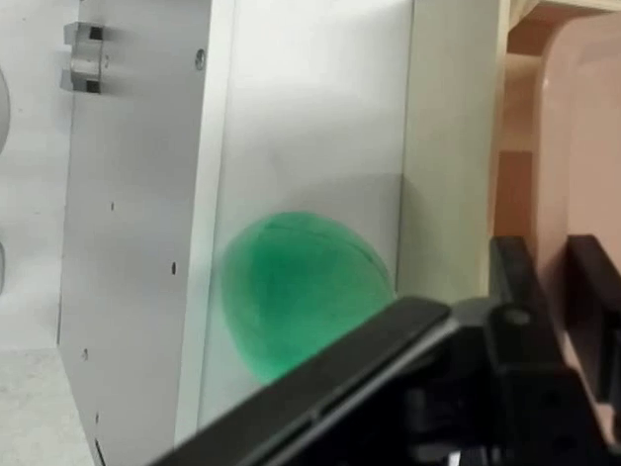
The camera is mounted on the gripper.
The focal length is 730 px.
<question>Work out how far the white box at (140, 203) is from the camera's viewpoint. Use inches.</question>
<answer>About 14.4 inches.</answer>
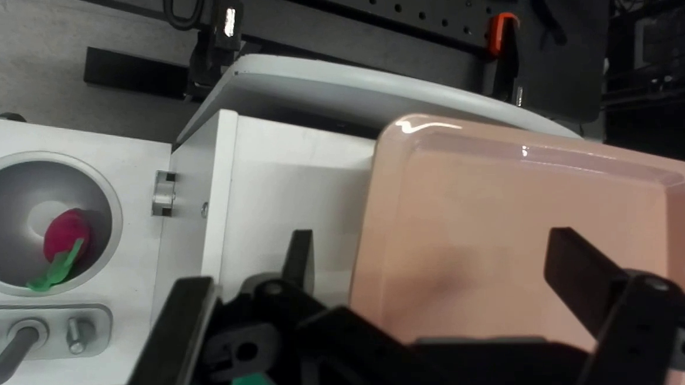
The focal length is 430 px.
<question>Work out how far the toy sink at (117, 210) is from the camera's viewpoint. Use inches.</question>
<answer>About 20.6 inches.</answer>
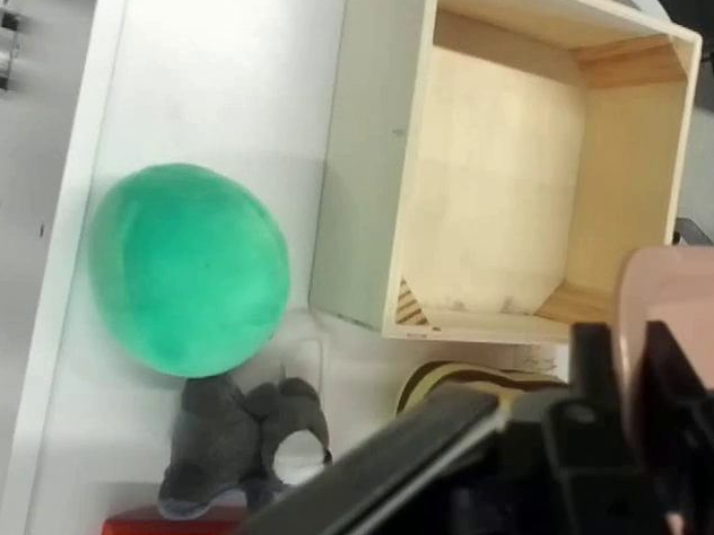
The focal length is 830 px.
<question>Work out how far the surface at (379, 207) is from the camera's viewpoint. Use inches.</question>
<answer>About 11.3 inches.</answer>
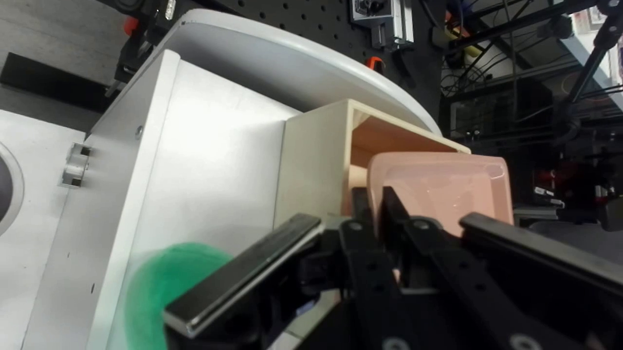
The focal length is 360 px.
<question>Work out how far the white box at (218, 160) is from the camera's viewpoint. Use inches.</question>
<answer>About 8.3 inches.</answer>
